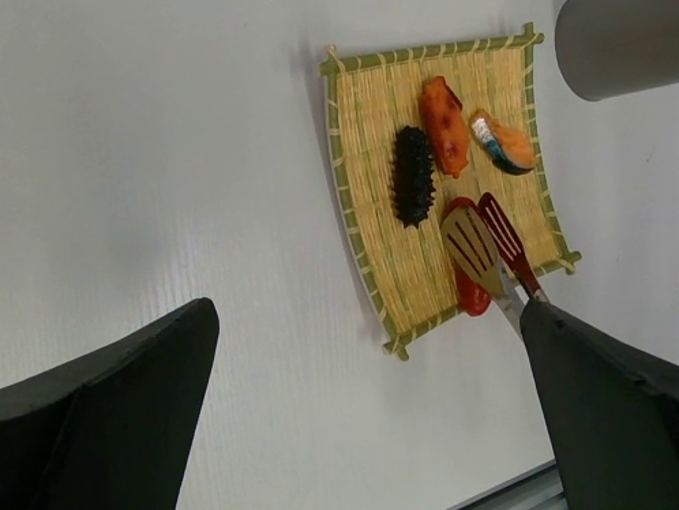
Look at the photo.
By how much does the camera's distance to the surface at (364,179) exceed its distance to the surface at (97,362)?
(A) 113 mm
(B) 282 mm
(C) 446 mm
(D) 178 mm
Answer:
(B) 282 mm
Does the surface at (636,464) fall at a range of less than 44 mm from the camera?
(A) No
(B) Yes
Answer:
(A) No
How much distance separates the camera from the surface at (161,25)?
(A) 1437 mm
(B) 148 mm
(C) 316 mm
(D) 674 mm
Answer:
(C) 316 mm
Range to the surface at (259,188)?
(A) 596 mm
(B) 352 mm
Answer:
(B) 352 mm
